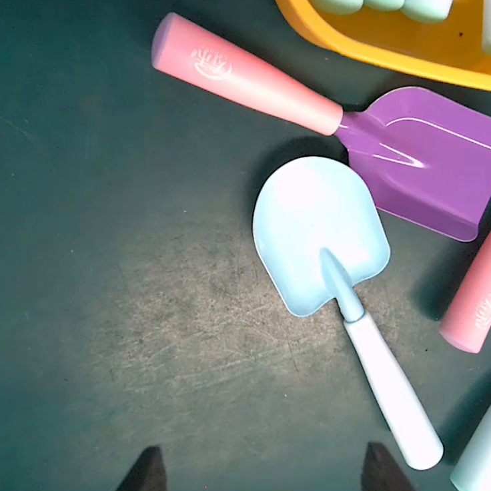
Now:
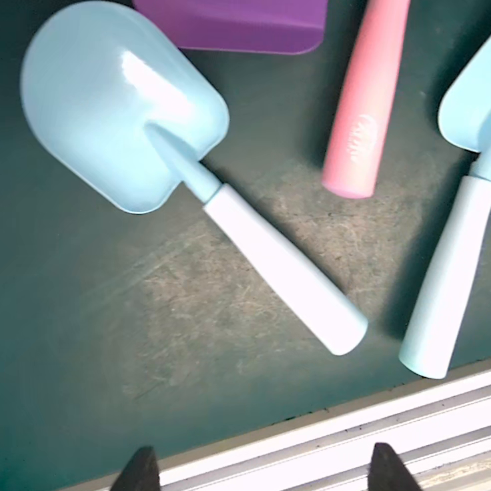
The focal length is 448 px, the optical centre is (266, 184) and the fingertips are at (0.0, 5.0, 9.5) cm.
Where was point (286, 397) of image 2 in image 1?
out of view
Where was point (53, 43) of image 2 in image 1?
[289, 176]
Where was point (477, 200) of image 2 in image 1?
out of view
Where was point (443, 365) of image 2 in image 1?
out of view
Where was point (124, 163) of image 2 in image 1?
[296, 272]
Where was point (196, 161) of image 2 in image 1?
[350, 287]
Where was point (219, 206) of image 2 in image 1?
[361, 327]
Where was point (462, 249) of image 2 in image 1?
out of view
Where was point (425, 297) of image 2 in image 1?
[483, 434]
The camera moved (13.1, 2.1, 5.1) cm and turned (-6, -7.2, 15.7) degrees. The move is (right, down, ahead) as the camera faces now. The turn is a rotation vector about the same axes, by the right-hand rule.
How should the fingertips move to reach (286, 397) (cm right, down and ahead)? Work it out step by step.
Same point in image 1: out of view, so can't triangulate
Depth ≈ 27.6 cm
Right of the camera ≈ 1.2 cm
Down from the camera ≈ 12.3 cm
Offset = (right, down, depth) − fingertips = (1.2, 12.3, 27.6) − (0.0, 5.0, 9.5) = (1.2, 7.3, 18.1) cm
Is that point where the fingertips would close? no
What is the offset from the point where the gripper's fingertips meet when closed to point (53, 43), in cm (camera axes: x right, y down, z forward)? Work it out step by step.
Same point in image 1: (289, 176)
Lens distortion: small
Without the rotation = (289, 176) rotated by (6, 7.2, -15.7) degrees = (336, 115)
Disparity in x = 336 − 53 = 283 px
Pixels from centre = 336 − 266 = 70 px
Depth = (focal length × move right − pixels from centre × move ahead) ÷ disparity = (448 × 13.1 − 70 × 5.1) ÷ 283 = (5868.8 − 357) ÷ 283 = 5511.8 ÷ 283 = 19.5 cm
Right of the camera ≈ -9.3 cm
Down from the camera ≈ -5.8 cm
Offset = (right, down, depth) − fingertips = (-9.3, -5.8, 19.5) − (0.0, 5.0, 9.5) = (-9.3, -10.8, 10.0) cm
Is that point where the fingertips would close? no
